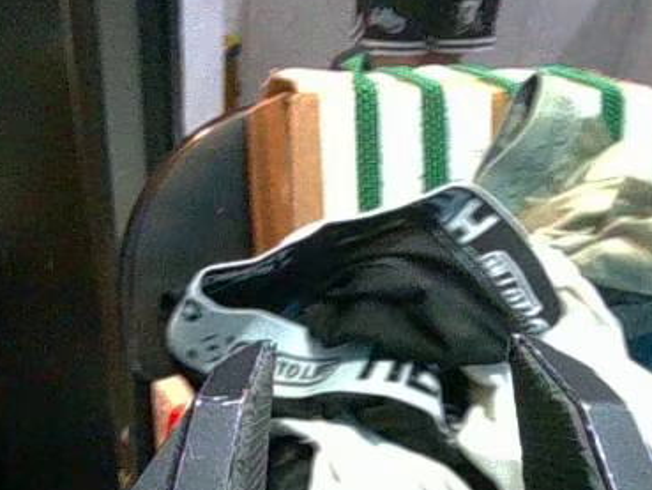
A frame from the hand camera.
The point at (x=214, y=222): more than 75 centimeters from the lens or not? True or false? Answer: False.
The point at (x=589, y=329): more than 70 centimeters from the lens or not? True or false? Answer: False.
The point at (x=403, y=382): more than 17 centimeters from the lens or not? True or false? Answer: True.
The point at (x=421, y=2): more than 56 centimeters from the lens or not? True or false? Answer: True.
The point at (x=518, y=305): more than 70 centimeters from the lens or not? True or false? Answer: False.
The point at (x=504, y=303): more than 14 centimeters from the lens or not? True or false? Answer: True.
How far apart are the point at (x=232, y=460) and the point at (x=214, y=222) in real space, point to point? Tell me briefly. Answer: Around 40.9 centimeters.
